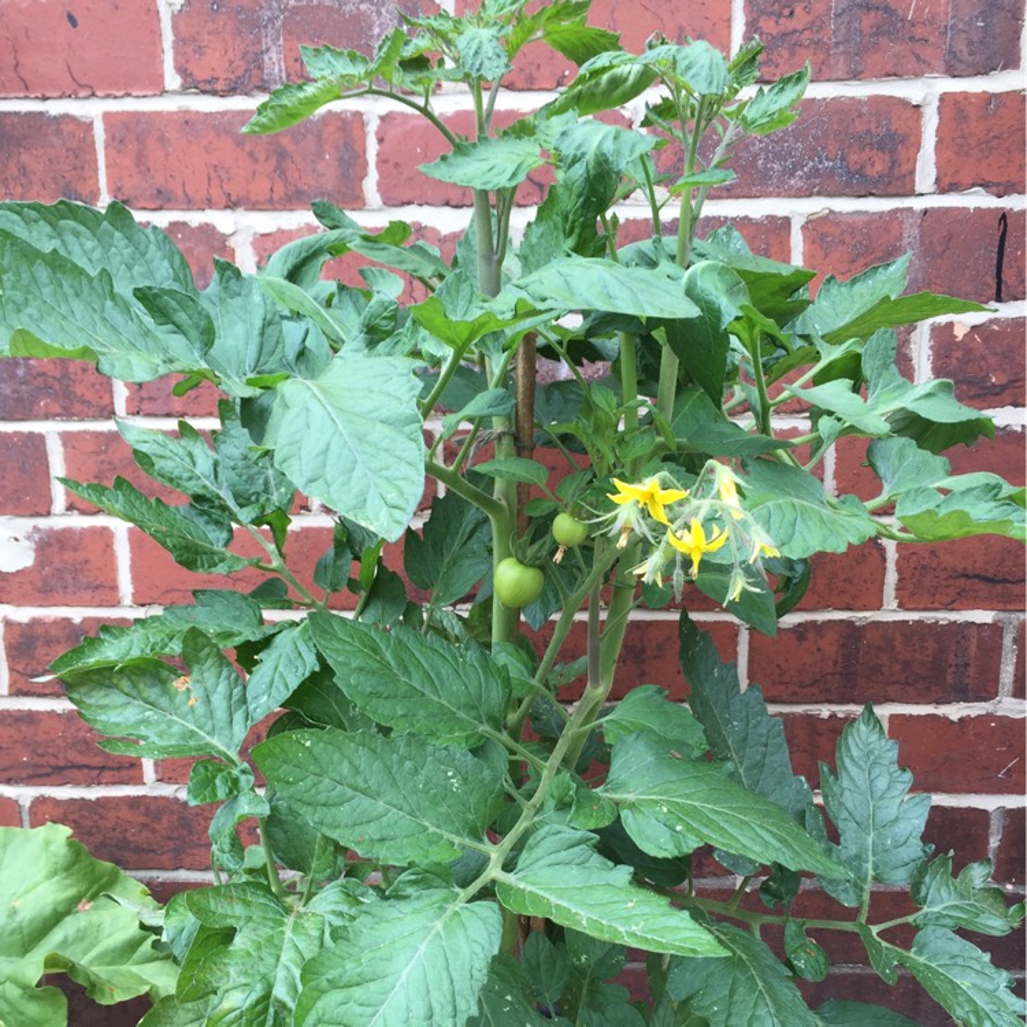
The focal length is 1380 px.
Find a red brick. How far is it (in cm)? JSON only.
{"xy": [230, 160], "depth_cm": 122.2}
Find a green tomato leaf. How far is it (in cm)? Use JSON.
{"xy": [385, 793], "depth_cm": 80.2}
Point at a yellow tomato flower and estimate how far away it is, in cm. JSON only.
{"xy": [648, 497], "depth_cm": 74.3}
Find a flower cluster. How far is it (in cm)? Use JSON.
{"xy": [693, 529], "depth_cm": 71.9}
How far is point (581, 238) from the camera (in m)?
0.77
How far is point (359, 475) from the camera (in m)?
0.66
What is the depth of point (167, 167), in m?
1.22
